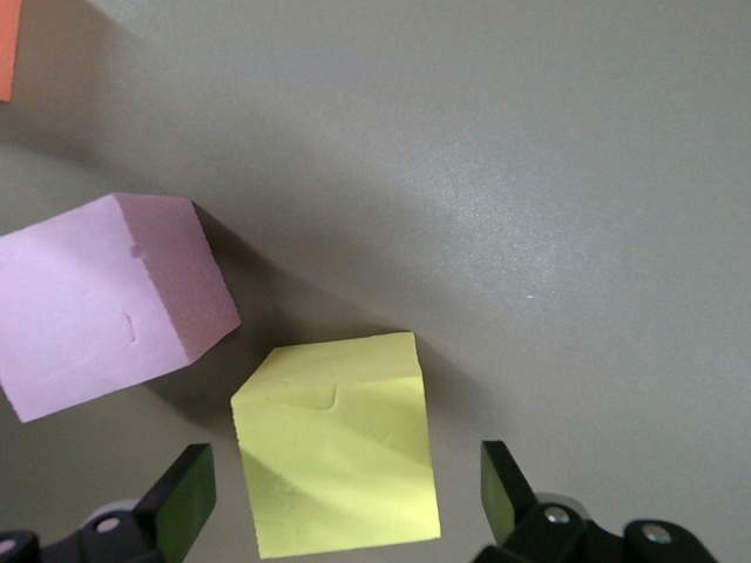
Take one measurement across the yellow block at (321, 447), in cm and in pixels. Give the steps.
True span ~ 6.1 cm
Edges: (241, 457), (428, 434)
Span in the image = sqrt((428 - 241)**2 + (457 - 434)**2) = 188 px
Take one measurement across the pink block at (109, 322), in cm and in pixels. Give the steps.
True span ~ 5.8 cm
Edges: (66, 213), (133, 384)
Span in the image = sqrt((133 - 66)**2 + (384 - 213)**2) = 184 px
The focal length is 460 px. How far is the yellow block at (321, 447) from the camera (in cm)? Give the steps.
Depth = focal length * true span / span in the image = 460 * 6.1 / 188 = 14.9 cm
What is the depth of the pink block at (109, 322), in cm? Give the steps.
Depth = focal length * true span / span in the image = 460 * 5.8 / 184 = 14.5 cm
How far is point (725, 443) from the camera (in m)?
0.206
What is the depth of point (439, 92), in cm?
18.6
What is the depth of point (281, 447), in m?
0.147
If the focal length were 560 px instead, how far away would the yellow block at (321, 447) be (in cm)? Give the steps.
Depth = focal length * true span / span in the image = 560 * 6.1 / 188 = 18.2 cm
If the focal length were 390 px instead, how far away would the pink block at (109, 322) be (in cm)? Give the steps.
Depth = focal length * true span / span in the image = 390 * 5.8 / 184 = 12.3 cm
